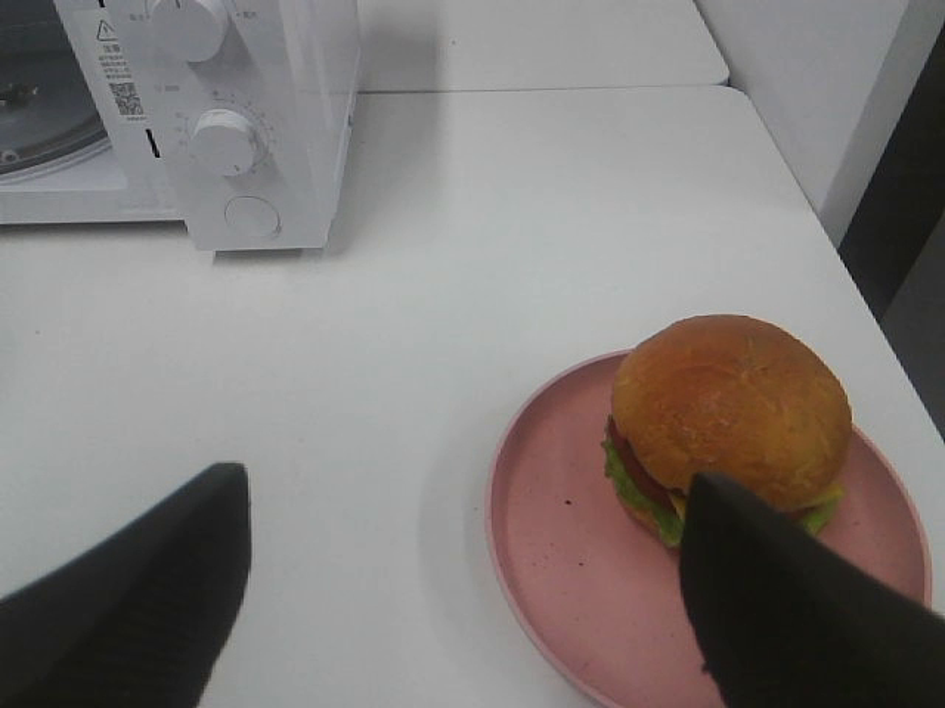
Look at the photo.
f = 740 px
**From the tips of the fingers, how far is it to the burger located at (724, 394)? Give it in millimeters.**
Looks like 212 millimeters.

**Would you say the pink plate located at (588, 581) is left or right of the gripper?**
Confirmed: right.

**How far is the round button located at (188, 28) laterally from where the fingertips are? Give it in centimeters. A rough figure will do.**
14 centimeters left or so.

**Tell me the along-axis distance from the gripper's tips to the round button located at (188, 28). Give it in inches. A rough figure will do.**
Roughly 12 inches ahead of the tips.

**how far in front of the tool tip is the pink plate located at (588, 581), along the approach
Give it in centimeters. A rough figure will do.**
Around 18 centimeters to go.

